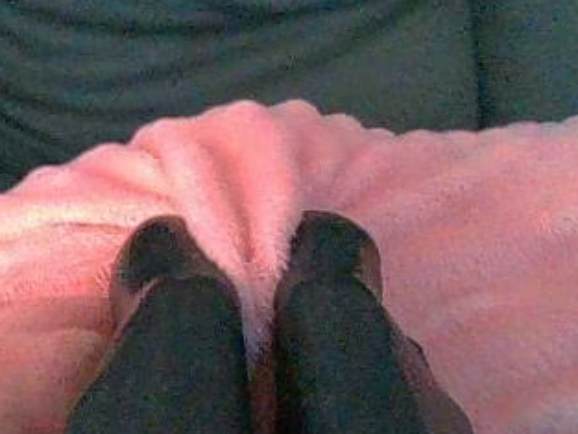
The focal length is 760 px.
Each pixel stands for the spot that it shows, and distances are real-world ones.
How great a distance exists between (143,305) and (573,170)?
0.296 ft

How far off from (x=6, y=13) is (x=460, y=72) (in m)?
0.39

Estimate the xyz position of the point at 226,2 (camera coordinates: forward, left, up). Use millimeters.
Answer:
(573, 49, 164)

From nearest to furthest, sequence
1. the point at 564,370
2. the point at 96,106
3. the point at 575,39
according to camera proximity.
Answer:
the point at 564,370 < the point at 96,106 < the point at 575,39

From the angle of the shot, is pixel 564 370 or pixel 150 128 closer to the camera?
pixel 564 370

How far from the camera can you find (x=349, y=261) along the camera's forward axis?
0.290ft

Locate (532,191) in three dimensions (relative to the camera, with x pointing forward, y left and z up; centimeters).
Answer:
(13.3, -4.1, 0.4)

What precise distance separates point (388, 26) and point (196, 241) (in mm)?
577

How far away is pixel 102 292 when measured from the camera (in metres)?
0.10

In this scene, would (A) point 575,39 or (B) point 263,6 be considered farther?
(A) point 575,39

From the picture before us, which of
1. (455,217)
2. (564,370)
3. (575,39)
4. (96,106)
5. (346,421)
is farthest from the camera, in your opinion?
(575,39)

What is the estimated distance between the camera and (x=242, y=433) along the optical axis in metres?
0.06

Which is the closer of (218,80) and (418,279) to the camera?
(418,279)

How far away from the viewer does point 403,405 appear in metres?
0.06

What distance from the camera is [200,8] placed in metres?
0.57

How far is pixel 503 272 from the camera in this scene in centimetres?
11.9

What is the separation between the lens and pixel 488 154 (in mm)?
140

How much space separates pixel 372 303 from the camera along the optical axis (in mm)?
78

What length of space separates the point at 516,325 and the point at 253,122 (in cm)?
5.2

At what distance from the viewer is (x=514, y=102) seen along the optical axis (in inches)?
27.76

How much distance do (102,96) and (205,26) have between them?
0.10 metres

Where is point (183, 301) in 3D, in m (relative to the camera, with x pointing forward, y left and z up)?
(0.073, 0.010, -0.008)
